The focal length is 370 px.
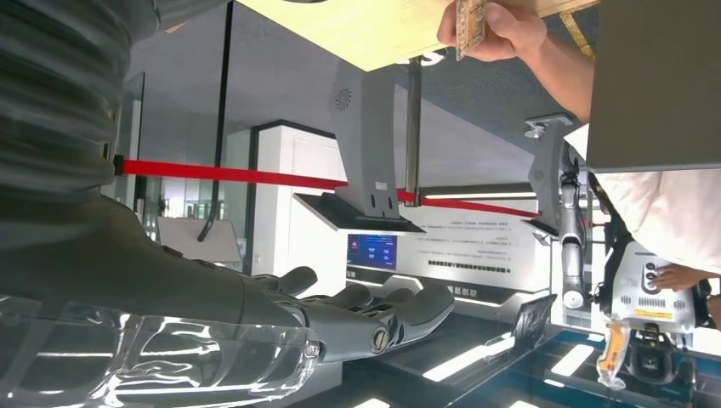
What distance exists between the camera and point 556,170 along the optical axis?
11.510ft

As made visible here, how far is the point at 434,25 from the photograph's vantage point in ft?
1.662

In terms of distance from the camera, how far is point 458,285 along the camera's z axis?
29.334ft

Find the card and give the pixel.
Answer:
(470, 25)

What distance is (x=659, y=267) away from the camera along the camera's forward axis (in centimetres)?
165.6

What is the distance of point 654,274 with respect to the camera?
1666 mm
